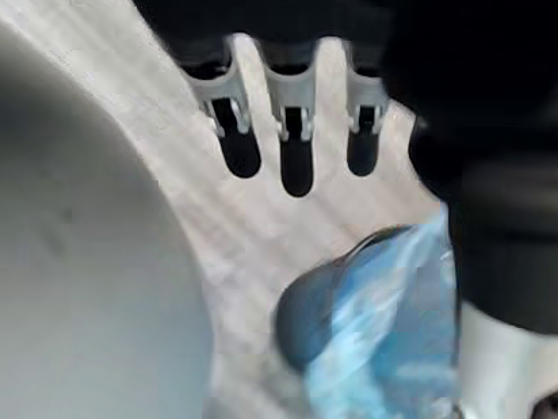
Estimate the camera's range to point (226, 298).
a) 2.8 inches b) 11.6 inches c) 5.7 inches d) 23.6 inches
d
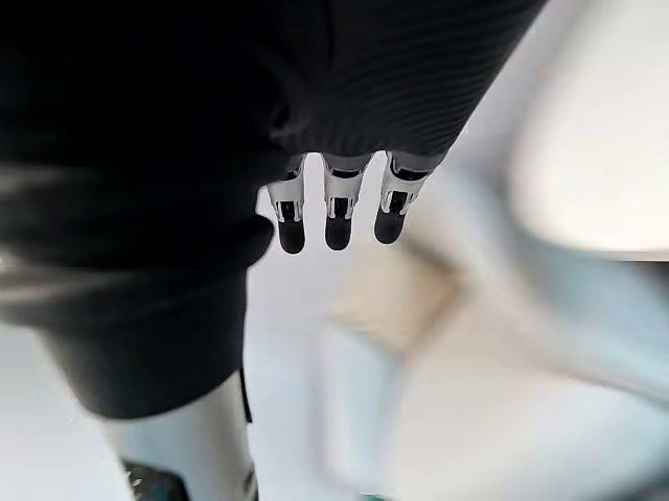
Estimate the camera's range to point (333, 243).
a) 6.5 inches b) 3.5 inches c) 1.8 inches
a
